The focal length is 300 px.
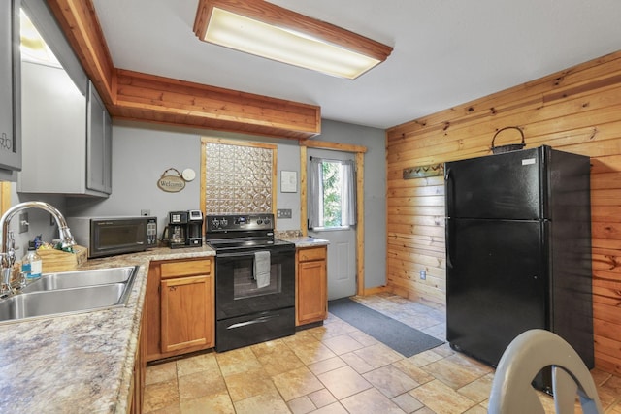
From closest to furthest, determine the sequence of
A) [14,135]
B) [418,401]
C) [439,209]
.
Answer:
[14,135], [418,401], [439,209]

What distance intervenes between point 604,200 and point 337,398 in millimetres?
2547

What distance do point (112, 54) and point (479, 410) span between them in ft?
11.7

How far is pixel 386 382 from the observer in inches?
85.7

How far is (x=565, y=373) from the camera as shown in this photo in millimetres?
727

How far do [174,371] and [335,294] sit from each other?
2223 millimetres

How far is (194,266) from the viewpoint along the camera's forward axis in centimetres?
253

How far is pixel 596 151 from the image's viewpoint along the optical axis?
7.76ft

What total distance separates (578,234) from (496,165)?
82 centimetres

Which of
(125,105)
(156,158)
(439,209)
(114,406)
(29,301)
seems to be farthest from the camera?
(439,209)

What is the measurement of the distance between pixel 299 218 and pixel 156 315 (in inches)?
74.7

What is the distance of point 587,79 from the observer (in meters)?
2.40

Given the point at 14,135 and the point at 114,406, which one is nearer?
the point at 114,406

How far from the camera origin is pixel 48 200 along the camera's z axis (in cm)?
221

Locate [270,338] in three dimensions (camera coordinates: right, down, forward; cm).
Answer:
(-38, 126, 283)

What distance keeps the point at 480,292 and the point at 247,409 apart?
195 centimetres

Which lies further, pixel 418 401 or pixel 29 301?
pixel 418 401

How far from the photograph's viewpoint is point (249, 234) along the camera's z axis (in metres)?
3.21

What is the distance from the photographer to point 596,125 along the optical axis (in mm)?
2367

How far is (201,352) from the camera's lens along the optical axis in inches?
102

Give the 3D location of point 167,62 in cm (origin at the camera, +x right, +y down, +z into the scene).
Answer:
(-116, -117, 239)

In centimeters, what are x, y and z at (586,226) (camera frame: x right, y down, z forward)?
(219, 15, 235)
